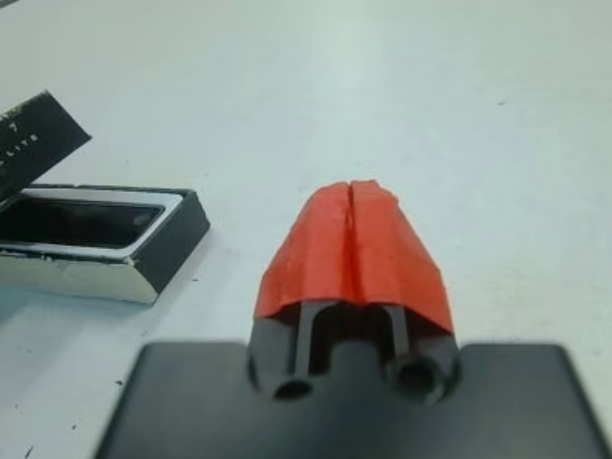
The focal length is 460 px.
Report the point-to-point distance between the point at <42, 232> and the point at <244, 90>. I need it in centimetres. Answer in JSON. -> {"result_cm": 16.1}
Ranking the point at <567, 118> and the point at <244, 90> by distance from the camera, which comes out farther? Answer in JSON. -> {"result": "point at <244, 90>"}
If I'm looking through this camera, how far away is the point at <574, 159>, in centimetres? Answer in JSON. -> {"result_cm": 18.5}
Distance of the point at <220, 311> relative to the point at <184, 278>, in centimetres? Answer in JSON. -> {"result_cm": 2.8}
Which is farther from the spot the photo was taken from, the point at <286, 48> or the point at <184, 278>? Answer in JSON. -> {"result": "point at <286, 48>"}
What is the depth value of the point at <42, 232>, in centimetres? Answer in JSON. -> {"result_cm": 20.8}
